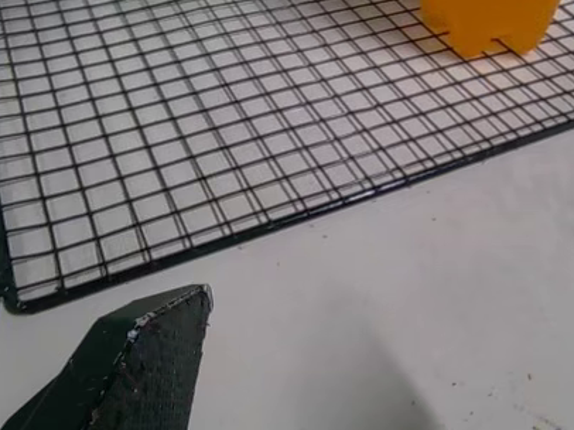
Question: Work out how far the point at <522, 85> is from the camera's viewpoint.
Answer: Its depth is about 0.241 m.

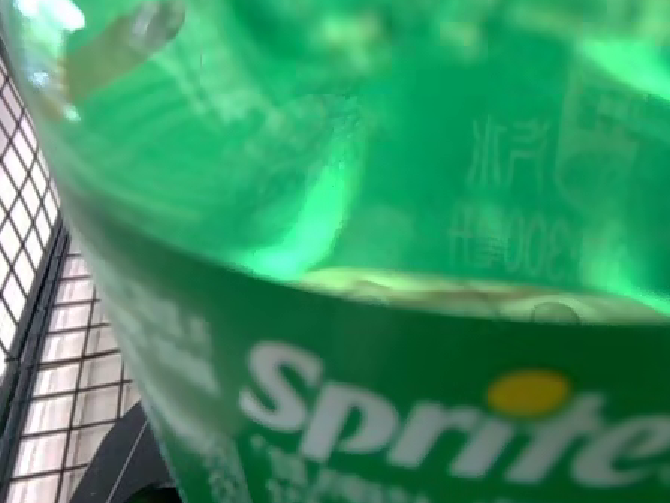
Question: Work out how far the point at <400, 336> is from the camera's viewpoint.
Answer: Its depth is about 0.047 m.

